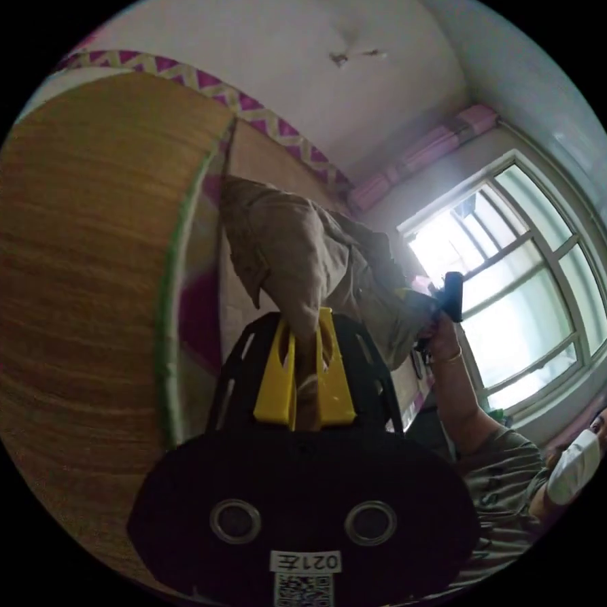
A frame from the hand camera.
[INFO] range to the surface at <435, 257> (cm): 188.5
[INFO] nearer item, the surface at <219, 322> vs the surface at <194, 397>: surface at <194, 397>
[INFO] range to the surface at <288, 139> (cm): 155.5
[INFO] further back: the surface at <476, 340> or the surface at <139, 309>: surface at <476, 340>
[INFO] lens-to-surface at <210, 181> distance (cm): 51.6
